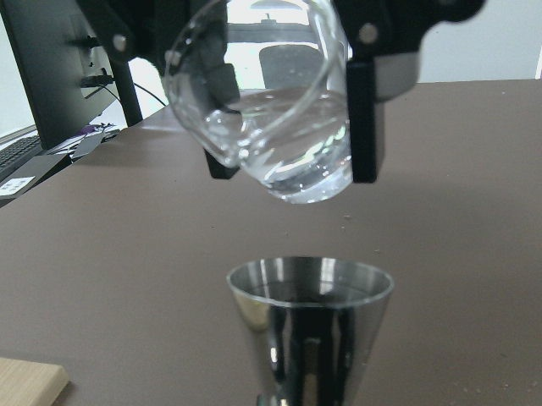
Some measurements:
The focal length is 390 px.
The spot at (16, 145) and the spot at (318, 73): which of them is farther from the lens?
spot at (16, 145)
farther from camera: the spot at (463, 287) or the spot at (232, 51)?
spot at (463, 287)
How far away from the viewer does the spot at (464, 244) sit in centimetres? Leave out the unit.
41.1
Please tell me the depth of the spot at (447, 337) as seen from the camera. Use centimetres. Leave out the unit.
30.5
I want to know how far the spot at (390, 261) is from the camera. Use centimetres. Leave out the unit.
39.5
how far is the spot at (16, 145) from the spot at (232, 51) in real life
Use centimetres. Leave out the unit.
127.3
